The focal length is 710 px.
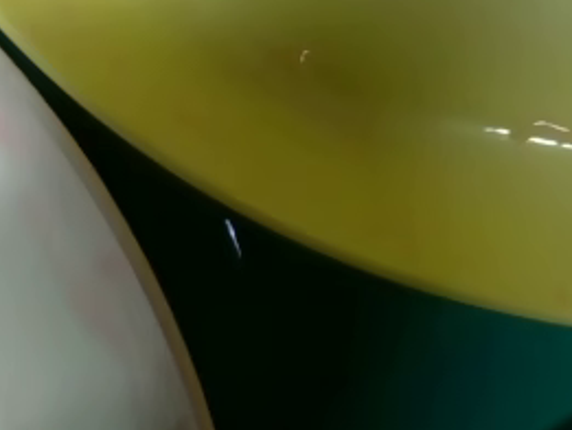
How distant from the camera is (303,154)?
0.278 feet

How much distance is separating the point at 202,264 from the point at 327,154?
0.022 metres

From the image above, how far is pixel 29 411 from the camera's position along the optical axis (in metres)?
0.094

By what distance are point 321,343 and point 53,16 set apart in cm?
5.2

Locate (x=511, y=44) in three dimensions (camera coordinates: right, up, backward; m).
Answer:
(0.025, 0.019, -0.087)

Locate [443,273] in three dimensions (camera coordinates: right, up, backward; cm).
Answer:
(1.7, -0.7, -8.1)

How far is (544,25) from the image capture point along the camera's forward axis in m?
0.087

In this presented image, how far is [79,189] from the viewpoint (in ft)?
0.295

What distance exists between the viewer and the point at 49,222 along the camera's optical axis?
9.1cm

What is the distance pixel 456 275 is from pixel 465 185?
0.012 metres

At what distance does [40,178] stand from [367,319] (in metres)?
0.046

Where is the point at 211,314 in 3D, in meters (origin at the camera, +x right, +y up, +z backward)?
(-0.010, -0.013, -0.093)

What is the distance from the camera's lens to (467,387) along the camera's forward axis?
0.093 m

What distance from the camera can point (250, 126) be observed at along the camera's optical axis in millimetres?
85

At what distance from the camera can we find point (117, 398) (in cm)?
9.1

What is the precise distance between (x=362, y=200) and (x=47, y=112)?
41 mm

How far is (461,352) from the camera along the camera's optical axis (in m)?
0.093

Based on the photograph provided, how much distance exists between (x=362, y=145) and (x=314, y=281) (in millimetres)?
19
